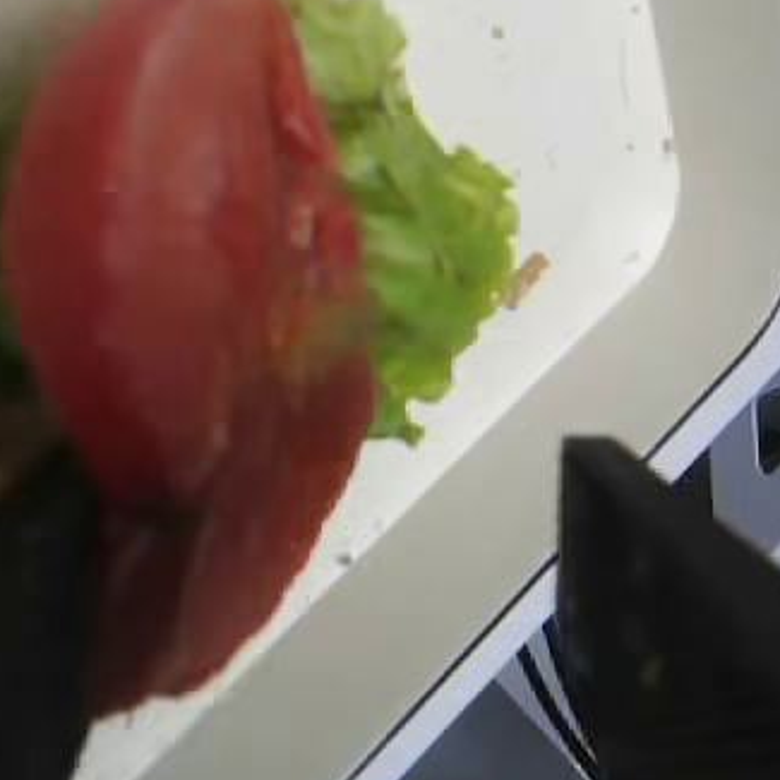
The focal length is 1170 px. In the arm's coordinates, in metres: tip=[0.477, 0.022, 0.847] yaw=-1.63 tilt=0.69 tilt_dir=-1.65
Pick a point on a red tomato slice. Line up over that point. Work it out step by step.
Red tomato slice: at (171, 234)
Where the gripper would land: (70, 333)
Error right in the picture ≈ -0.017 m (measured in the arm's xy plane; from this camera angle, the point appears right of the landing spot)
Error up in the picture ≈ 0.036 m
Picture right, in the arm's axes = (cos(yaw), sin(yaw)) = (cos(-1.63), sin(-1.63)) = (-0.059, -0.998)
Picture up, in the arm's axes = (-sin(yaw), cos(yaw)) = (0.998, -0.059)
Move = error right * picture right + error up * picture up = -0.017 * (-0.059, -0.998) + 0.036 * (0.998, -0.059) = (0.037, 0.015) m
New position = tip + move = (0.477, 0.022) + (0.037, 0.015) = (0.514, 0.037) m
Length of the move = sqrt(0.037^2 + 0.015^2) = 0.040 m
Lined up to begin with (within 0.02 m)? 0.040 >= 0.02, so no
